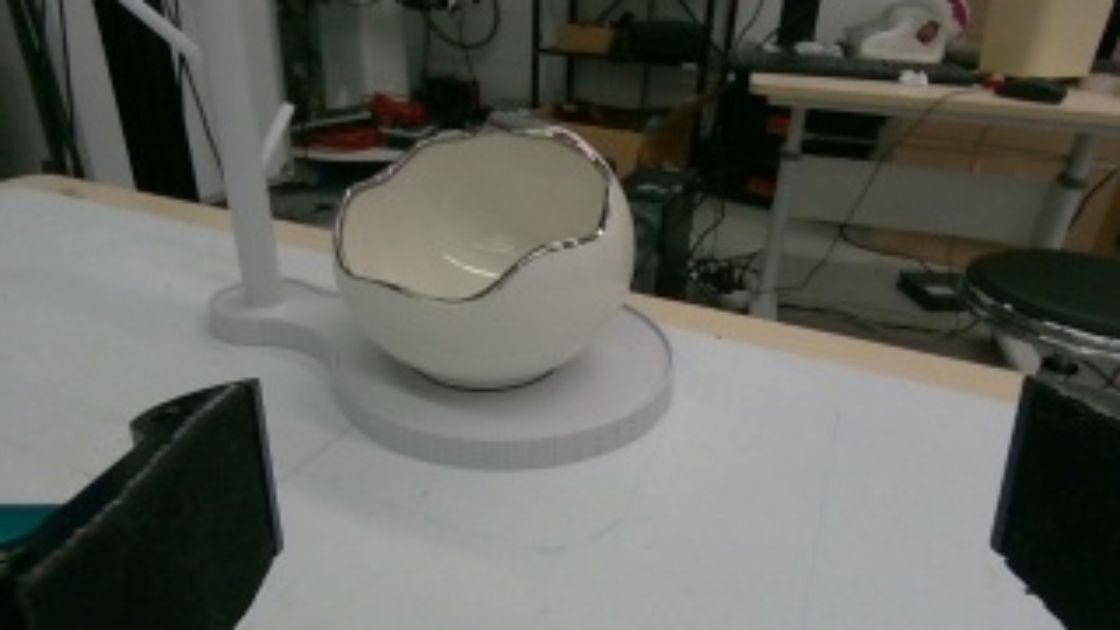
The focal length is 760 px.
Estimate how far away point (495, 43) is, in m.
3.13
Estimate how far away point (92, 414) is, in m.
0.34
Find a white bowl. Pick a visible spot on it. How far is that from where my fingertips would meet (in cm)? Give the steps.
Where the fingertips would meet: at (612, 421), depth: about 11.2 cm
White bowl: at (484, 236), depth: about 38.8 cm
Forward = object depth - fingertip depth = 38.8 - 11.2 = 27.6 cm
Right of the fingertips: about -4.3 cm
Down from the fingertips: about -7.8 cm
Distance = sqrt(forward^2 + right^2 + down^2) = sqrt(27.6^2 + (-4.3)^2 + (-7.8)^2) = 29.0 cm
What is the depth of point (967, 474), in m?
0.32
